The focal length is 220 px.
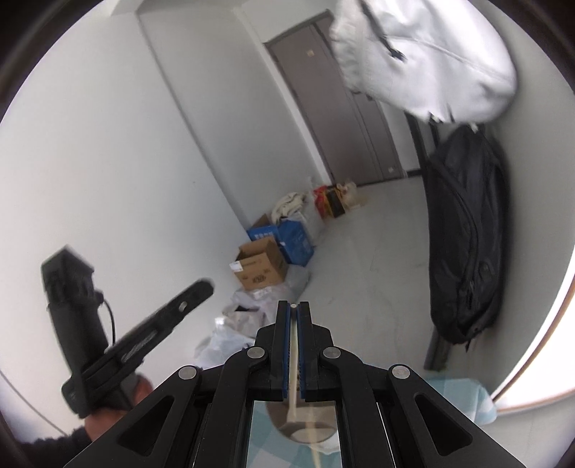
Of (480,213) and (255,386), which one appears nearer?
(255,386)

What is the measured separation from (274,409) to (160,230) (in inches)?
40.27

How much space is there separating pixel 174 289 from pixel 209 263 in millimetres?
263

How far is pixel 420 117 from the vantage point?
228 mm

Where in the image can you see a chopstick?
(294,354)

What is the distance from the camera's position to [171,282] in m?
1.006

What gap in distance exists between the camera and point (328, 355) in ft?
0.239

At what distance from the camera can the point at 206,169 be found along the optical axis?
1.264m

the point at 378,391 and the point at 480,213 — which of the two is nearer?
the point at 378,391

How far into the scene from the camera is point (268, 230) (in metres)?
1.372

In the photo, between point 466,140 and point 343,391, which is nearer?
point 343,391

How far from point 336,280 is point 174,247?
91.4cm

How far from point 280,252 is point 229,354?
652mm

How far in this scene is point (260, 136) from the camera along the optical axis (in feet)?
5.736

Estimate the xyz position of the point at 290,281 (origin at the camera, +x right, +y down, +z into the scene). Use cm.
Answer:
(1.8, 27.2, 125.1)

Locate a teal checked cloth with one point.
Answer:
[464,396]

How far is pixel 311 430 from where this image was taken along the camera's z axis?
0.206m

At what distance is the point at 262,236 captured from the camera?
141.2cm

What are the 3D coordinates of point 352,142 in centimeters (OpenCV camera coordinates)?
(68.1, -99.1, 217.9)

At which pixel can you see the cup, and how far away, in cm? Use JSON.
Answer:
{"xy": [325, 427], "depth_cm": 19.5}
